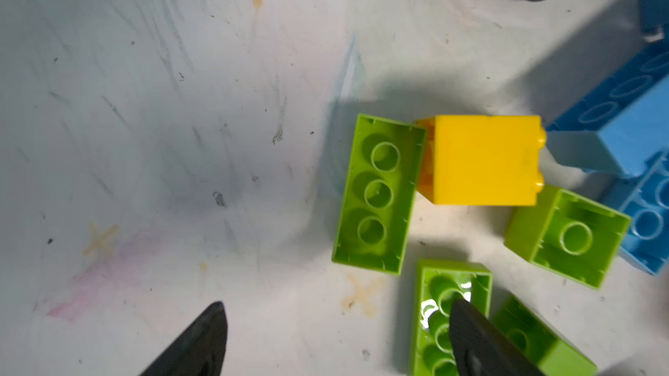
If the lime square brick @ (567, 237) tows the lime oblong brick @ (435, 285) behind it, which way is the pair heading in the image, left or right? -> Right
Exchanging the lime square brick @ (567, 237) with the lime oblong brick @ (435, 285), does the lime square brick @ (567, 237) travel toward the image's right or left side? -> Left
